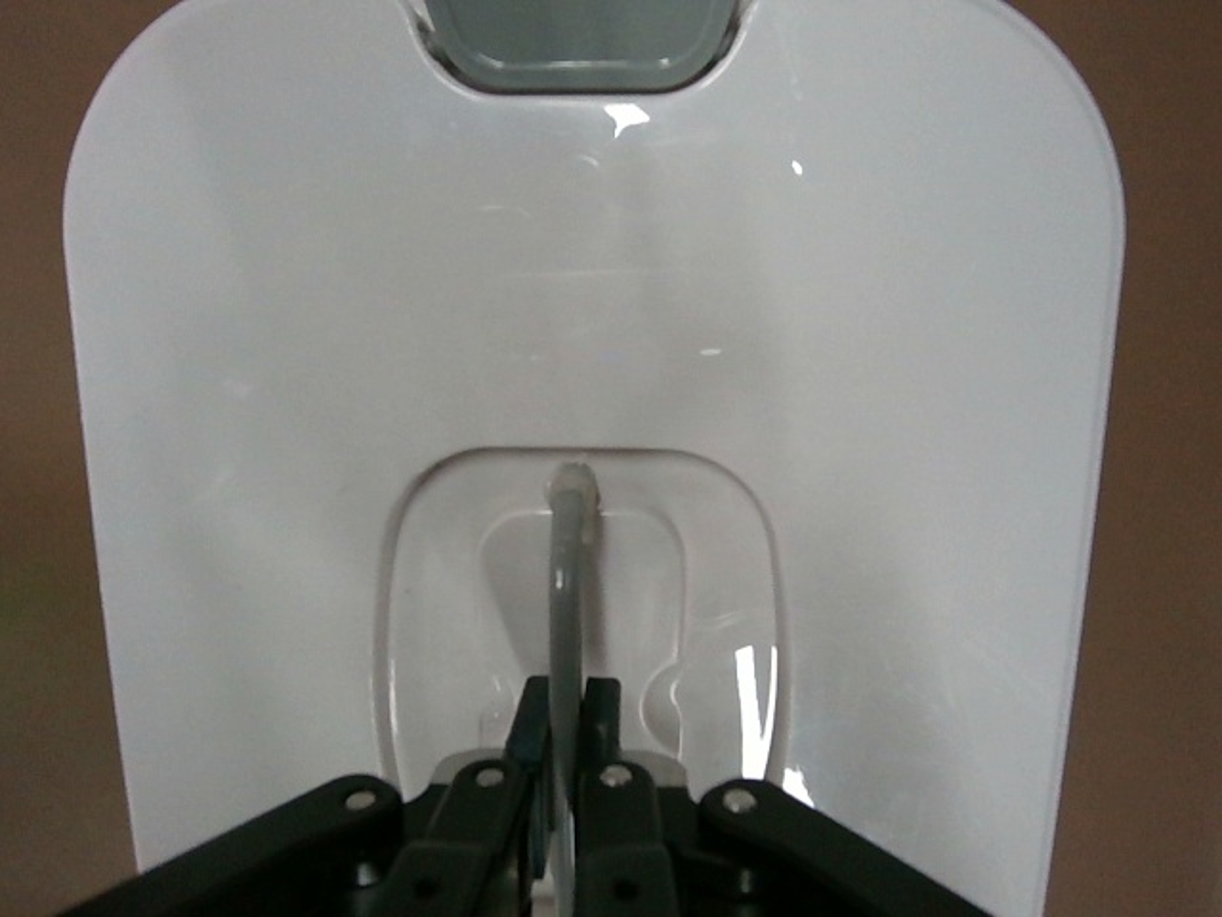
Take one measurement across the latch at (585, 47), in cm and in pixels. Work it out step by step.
Real size ≈ 6.1 cm
Endpoints: (428, 47), (726, 47)
Size in the image = 726 - 428 = 298 px
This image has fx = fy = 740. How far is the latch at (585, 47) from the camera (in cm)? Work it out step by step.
Depth = focal length · real size / size in the image = 740 · 6.1 / 298 = 15.1 cm
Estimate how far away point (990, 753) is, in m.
0.176
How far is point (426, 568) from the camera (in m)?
0.178
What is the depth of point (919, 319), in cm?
15.7
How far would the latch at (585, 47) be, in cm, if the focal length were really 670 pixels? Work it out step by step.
Depth = focal length · real size / size in the image = 670 · 6.1 / 298 = 13.7 cm
